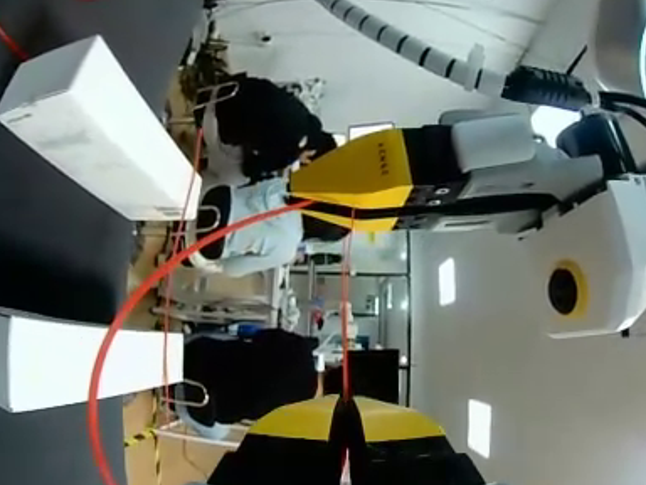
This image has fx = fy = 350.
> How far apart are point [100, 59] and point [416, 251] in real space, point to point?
5.06 meters
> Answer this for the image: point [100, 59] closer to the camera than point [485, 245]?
yes
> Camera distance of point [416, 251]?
5.03 meters
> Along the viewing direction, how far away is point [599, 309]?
0.11 meters
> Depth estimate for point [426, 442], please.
0.07 meters
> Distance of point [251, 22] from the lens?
2.33 meters
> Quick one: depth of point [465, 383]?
3.70 meters
